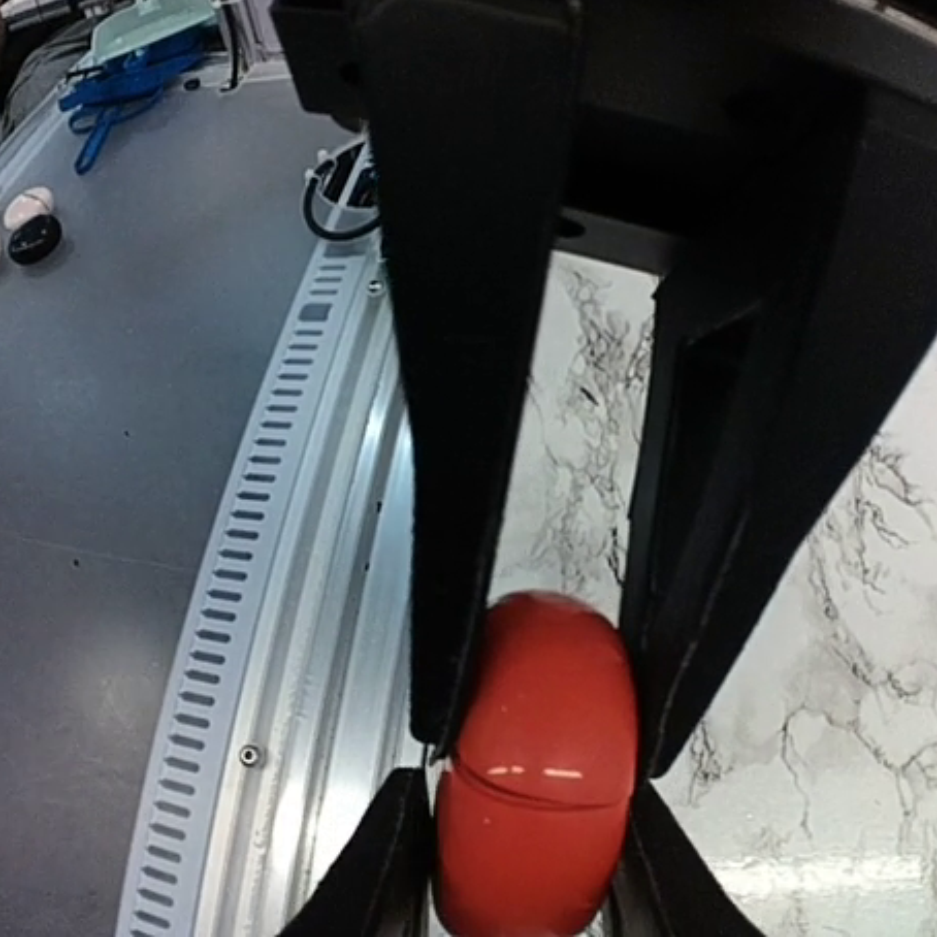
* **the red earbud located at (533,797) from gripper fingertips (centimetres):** 3
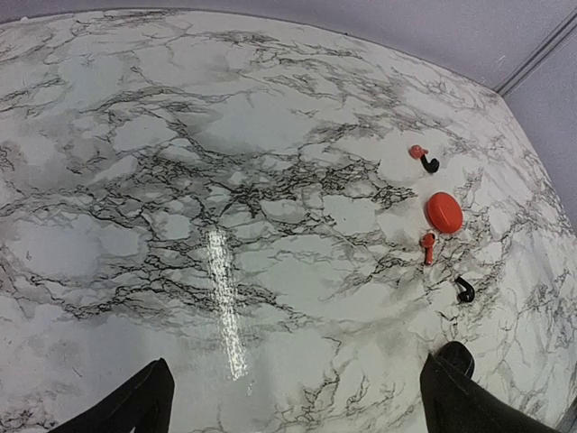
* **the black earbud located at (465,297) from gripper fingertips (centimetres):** 26
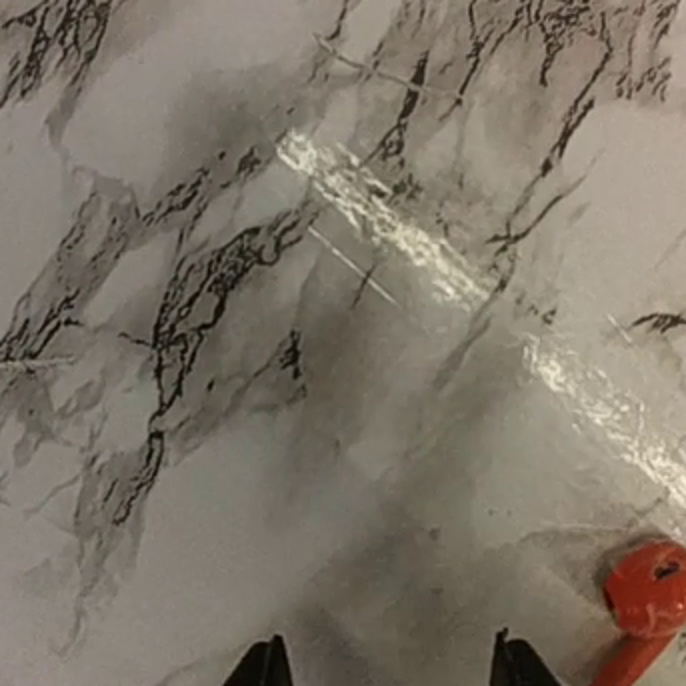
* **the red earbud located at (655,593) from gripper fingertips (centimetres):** 4
